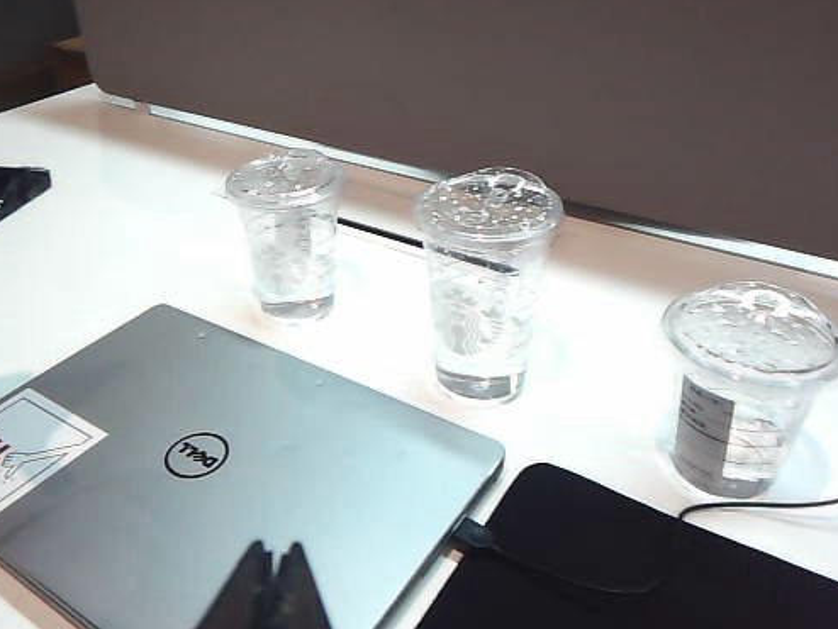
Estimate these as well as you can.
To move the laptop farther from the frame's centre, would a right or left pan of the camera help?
Right.

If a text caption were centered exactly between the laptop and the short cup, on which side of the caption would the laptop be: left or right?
Left.

